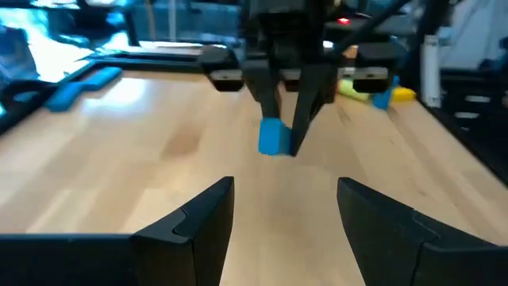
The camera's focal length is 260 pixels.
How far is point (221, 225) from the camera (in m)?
0.084
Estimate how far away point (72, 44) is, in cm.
233.1
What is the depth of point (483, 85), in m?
0.578
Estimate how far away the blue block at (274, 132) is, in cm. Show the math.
Real span ~ 2.9 cm
Edge pixels: (273, 155), (276, 118)
Span in the image = sqrt((276 - 273)**2 + (155 - 118)**2) = 37 px
Depth = focal length * real span / span in the image = 260 * 2.9 / 37 = 20.4 cm
